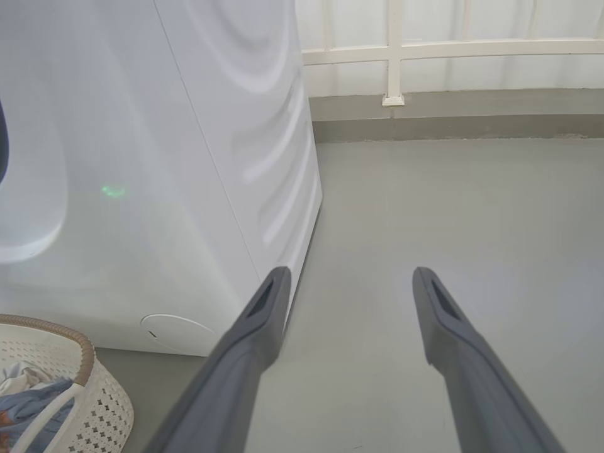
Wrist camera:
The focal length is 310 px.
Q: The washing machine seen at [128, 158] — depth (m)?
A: Its depth is about 0.237 m.
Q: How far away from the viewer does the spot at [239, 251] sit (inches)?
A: 13.0 in.
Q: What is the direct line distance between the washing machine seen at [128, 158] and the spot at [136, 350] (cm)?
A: They're about 37.9 cm apart.
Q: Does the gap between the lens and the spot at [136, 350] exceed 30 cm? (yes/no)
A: Yes
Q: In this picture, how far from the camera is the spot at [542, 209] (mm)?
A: The camera is 591 mm from the spot at [542, 209].
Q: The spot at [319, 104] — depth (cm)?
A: Maybe 102.4 cm.
